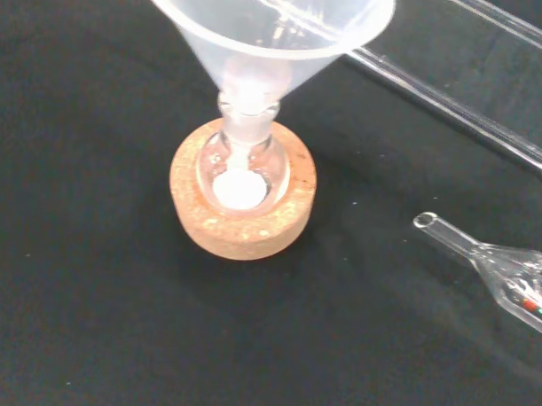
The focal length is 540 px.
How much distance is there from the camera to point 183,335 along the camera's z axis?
0.28m

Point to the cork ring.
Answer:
[243, 233]

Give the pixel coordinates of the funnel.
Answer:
(273, 33)

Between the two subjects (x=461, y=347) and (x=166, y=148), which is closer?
(x=461, y=347)

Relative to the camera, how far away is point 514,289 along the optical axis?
291mm

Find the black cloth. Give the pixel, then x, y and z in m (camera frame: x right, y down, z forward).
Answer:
(96, 345), at (-0.089, 0.072, 0.278)

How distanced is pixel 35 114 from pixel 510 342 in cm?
30.4

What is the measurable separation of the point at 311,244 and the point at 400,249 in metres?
0.05

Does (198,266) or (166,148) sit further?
(166,148)

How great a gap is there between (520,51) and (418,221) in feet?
0.53

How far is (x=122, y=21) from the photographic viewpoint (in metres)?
0.38

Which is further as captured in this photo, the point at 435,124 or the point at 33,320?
the point at 435,124

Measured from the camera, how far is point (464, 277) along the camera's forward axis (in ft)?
1.00

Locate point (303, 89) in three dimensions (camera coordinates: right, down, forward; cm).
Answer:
(2.2, -7.5, 35.7)

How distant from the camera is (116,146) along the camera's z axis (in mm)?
330

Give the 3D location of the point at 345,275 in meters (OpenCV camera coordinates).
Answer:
(0.041, 0.040, 0.301)

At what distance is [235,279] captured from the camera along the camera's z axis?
0.30 m

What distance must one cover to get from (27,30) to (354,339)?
290 mm

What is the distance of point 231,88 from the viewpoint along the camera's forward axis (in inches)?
8.31

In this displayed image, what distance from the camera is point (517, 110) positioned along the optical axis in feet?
1.17

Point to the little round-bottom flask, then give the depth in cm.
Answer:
(243, 171), 27.8 cm
